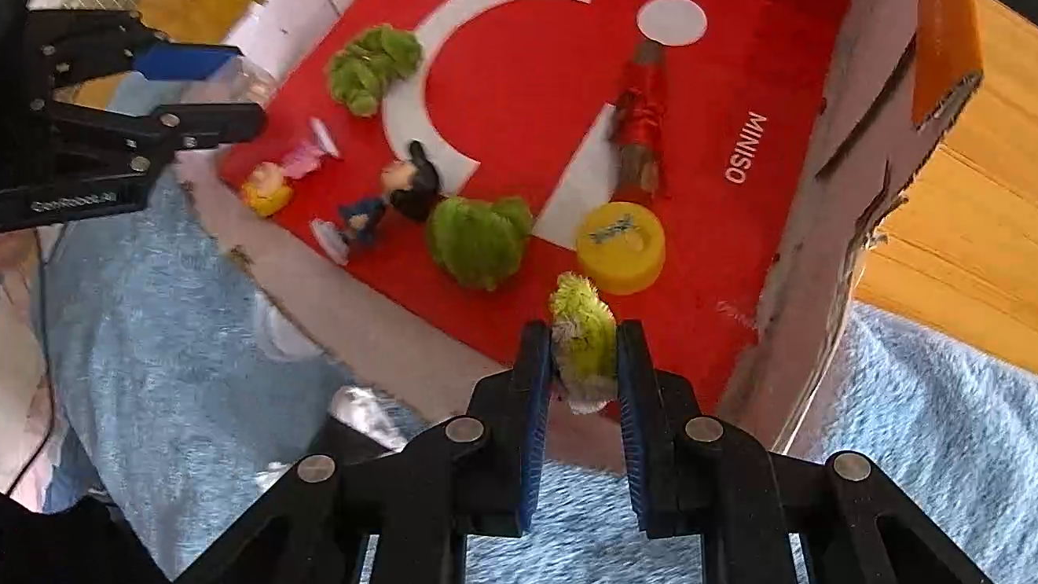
Q: Checking: how far is the green leafy toy at (475, 240) from the yellow cap at (620, 244)?
a) 1.2 cm b) 4.7 cm c) 2.9 cm d) 1.9 cm
A: b
Q: The yellow cap at (620, 244) less wide than 1 cm?
a) No b) Yes
A: a
Q: Ignore everything else; how wide is the green leafy toy at (475, 240)?
a) 5.7 cm b) 3.2 cm c) 1.8 cm
A: b
Q: What's the distance to the green leafy toy at (475, 240) from the camera position?
a) 96.4 cm b) 28.0 cm c) 51.9 cm d) 15.1 cm
A: d
